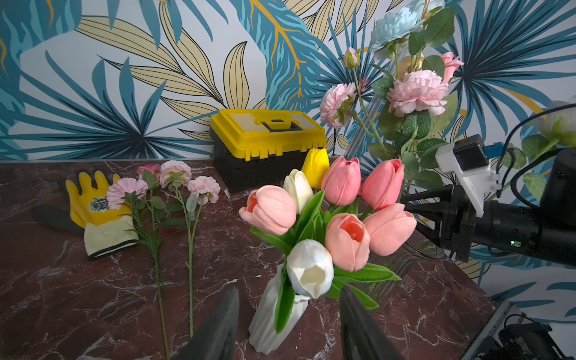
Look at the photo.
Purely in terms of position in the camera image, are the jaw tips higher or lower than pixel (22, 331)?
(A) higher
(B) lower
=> A
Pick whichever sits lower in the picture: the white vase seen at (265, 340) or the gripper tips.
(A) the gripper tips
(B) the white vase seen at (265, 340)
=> B
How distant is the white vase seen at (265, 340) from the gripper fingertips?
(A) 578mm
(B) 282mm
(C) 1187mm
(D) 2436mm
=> B
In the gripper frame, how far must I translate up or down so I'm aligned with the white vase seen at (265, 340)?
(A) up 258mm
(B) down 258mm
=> B
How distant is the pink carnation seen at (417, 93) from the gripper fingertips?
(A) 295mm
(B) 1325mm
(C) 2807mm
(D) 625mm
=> A
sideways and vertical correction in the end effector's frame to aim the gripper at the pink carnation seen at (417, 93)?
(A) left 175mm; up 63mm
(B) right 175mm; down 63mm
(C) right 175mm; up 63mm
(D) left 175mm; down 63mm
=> C
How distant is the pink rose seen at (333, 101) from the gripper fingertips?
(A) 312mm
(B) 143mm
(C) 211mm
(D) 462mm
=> A
